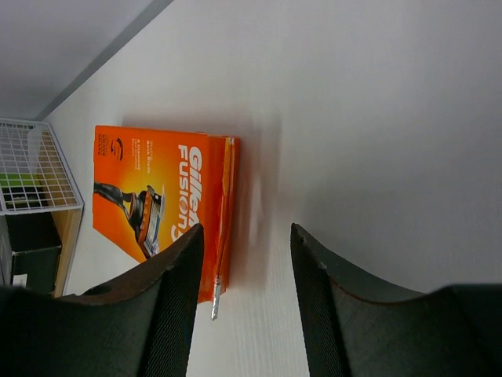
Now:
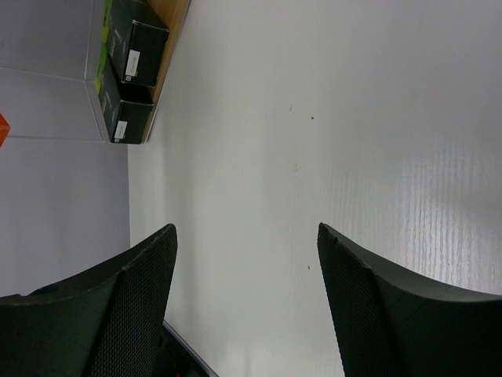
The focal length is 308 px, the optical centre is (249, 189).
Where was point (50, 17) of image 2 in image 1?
out of view
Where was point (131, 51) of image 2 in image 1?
[15, 276]
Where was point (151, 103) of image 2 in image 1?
hidden
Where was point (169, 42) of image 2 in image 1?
[63, 257]
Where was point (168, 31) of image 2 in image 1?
[60, 246]
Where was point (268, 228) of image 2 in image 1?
out of view
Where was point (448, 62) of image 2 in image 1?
out of view
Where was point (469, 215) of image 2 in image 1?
out of view
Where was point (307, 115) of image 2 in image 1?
out of view
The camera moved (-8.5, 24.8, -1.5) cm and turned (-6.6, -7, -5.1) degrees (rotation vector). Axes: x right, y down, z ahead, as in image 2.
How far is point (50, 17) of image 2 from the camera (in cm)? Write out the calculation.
In image 1: out of view, so can't triangulate
Depth by eye ≈ 62.6 cm
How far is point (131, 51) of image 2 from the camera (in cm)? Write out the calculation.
In image 1: (15, 276)
Lens distortion: small
Without the rotation = (15, 276) rotated by (6.6, 7, 5.1) degrees = (69, 216)
Shift in y = 216 - 51 = 165 px
Pixels from centre = 216 - 189 = 27 px
Depth = (focal length · move down - pixels from centre · move ahead) / shift = (308 · 24.8 - 27 · (-1.5)) / 165 = (7638.4 - (-40.5)) / 165 = 7678.9 / 165 = 46.5 cm
